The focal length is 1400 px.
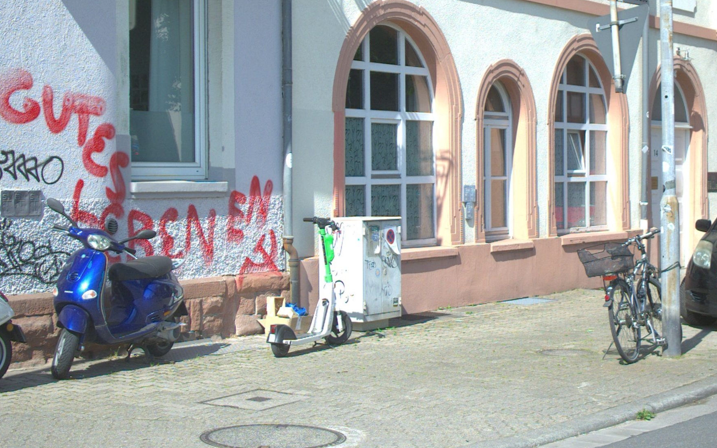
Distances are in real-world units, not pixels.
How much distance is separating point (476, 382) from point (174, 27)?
4.81 metres

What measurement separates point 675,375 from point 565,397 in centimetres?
151

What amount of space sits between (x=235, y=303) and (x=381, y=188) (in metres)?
2.86

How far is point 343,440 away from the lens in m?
8.47

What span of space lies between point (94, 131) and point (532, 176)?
7.74 m

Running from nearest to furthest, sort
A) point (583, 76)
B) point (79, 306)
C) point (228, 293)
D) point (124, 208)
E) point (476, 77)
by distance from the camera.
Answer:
point (79, 306)
point (124, 208)
point (228, 293)
point (476, 77)
point (583, 76)

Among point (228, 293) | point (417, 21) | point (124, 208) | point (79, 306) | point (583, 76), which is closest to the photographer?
point (79, 306)

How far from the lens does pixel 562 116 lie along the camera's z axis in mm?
18376

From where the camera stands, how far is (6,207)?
10802mm

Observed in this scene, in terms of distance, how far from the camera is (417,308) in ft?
50.7

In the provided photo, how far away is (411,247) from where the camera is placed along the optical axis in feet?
46.3

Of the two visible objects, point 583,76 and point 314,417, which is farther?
point 583,76

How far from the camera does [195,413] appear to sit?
9.32 m

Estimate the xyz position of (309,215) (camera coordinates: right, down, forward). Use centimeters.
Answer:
(-49, -9, 1397)

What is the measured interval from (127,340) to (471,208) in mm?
6569

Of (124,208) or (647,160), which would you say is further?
(647,160)

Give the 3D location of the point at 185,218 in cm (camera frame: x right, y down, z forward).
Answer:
(-155, -5, 1249)

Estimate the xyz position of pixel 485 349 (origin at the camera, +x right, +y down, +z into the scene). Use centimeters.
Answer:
(116, 113, 1272)

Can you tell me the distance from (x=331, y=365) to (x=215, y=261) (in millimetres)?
1876

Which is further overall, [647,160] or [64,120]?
[647,160]

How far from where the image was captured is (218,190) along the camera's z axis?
1274cm

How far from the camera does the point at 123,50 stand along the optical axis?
38.7ft

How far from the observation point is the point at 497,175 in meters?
17.4
